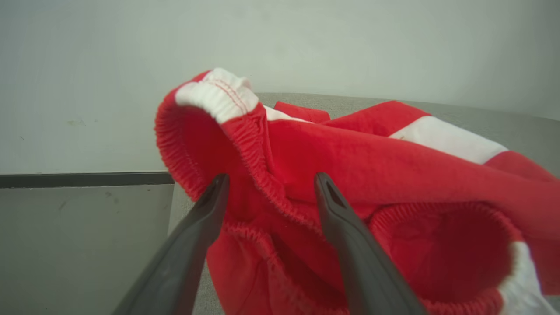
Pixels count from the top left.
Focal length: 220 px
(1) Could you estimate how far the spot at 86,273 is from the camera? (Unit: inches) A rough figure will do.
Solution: around 16 in
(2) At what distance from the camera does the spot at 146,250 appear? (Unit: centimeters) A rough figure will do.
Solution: around 46 cm
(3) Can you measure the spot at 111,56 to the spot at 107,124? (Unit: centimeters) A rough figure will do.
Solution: around 15 cm
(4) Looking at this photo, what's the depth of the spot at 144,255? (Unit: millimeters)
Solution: around 457 mm
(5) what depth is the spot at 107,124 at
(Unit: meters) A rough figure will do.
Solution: around 0.44 m
